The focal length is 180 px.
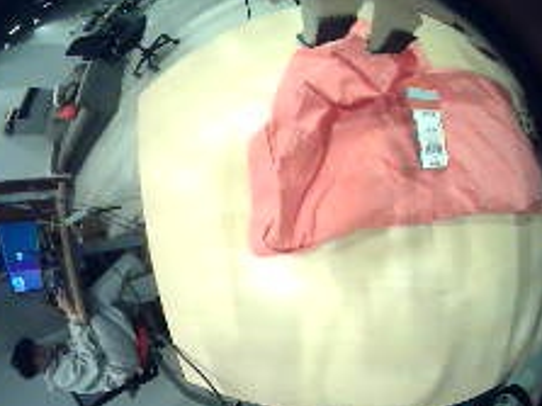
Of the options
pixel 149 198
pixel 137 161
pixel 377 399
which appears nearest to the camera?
pixel 377 399

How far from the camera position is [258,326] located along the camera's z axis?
0.231m

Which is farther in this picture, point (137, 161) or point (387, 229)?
point (137, 161)

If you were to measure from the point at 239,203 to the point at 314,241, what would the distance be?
0.123m

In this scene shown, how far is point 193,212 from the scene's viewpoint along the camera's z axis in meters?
0.292

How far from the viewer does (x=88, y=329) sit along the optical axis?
468mm

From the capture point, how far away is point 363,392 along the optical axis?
0.161 metres

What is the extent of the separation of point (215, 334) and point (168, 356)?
1.791 m

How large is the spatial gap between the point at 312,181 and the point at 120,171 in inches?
91.25

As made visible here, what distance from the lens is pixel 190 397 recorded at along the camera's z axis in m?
1.027

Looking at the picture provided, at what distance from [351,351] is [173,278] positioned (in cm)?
33.4

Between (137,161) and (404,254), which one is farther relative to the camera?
(137,161)

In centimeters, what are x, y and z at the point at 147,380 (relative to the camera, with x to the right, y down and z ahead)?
(-79.5, 109.3, 61.1)

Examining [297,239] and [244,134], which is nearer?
[297,239]

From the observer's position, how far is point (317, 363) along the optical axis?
194 millimetres

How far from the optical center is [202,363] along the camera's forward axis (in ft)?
0.849

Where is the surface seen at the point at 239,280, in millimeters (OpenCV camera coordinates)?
(-46, 115, 250)

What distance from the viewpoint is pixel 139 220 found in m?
1.483

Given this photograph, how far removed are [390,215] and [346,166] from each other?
68mm

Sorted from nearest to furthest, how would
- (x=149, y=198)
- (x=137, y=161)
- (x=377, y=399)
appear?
(x=377, y=399) → (x=149, y=198) → (x=137, y=161)

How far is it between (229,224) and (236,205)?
0.102 ft

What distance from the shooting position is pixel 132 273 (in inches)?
32.60

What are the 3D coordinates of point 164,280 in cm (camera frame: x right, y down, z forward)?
(-22.1, 15.1, 30.9)
